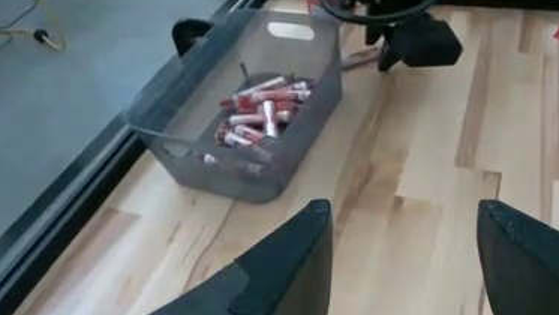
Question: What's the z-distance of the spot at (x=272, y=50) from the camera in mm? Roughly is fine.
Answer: Around 563 mm.

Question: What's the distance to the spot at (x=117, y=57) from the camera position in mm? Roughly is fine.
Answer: Around 2483 mm.

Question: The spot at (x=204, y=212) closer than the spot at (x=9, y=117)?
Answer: Yes.

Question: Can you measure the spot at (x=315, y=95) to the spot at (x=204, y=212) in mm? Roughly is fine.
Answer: Around 149 mm.

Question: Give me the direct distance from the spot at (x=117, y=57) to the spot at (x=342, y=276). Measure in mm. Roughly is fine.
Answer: Around 2327 mm.

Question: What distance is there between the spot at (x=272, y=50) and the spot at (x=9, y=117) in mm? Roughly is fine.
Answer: Around 2088 mm.

